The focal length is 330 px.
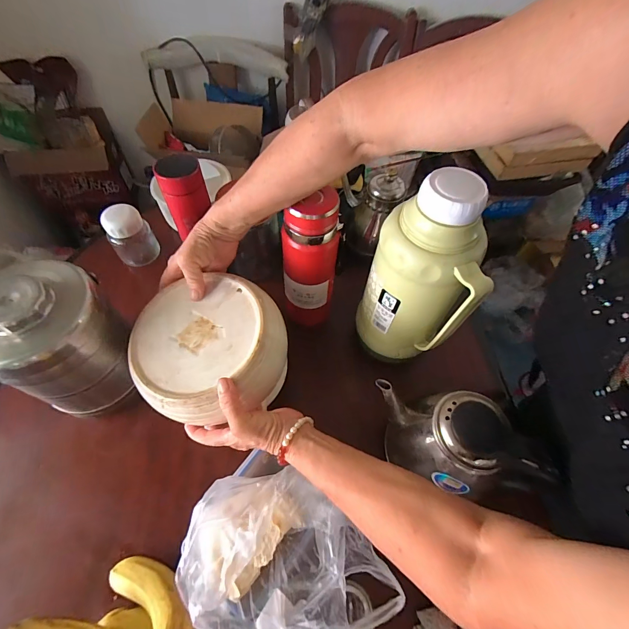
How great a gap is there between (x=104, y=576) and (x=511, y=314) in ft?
4.889

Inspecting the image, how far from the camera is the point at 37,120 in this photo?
1.194 metres

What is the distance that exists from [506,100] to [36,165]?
1.643 m

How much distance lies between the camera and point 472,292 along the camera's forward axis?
0.346 metres

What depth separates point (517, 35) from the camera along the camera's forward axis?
0.653 feet

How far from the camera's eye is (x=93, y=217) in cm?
149.9

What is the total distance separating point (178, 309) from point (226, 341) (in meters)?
0.085

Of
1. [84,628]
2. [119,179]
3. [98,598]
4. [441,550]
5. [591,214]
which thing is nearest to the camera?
[591,214]

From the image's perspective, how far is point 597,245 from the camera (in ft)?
0.718

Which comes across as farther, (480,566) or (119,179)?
(119,179)

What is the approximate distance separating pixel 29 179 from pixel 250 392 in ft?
4.934

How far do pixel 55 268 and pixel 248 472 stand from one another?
342 millimetres

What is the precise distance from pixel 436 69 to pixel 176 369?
37.7 centimetres

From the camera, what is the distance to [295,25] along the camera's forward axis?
106.7 cm

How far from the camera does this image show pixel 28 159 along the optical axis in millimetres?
1250

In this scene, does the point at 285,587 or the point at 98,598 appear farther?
the point at 98,598

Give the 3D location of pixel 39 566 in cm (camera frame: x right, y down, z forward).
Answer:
(-33.9, 31.1, 41.2)

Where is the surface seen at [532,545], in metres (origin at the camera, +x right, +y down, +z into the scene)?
(0.138, 0.146, 0.211)

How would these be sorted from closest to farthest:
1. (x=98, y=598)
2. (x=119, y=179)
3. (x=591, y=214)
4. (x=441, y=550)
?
(x=591, y=214)
(x=441, y=550)
(x=98, y=598)
(x=119, y=179)

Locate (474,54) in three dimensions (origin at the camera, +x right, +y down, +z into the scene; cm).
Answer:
(10.5, -17.1, 21.9)

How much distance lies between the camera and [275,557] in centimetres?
36.2

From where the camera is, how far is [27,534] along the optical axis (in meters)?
0.426

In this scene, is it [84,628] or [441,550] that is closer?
[441,550]
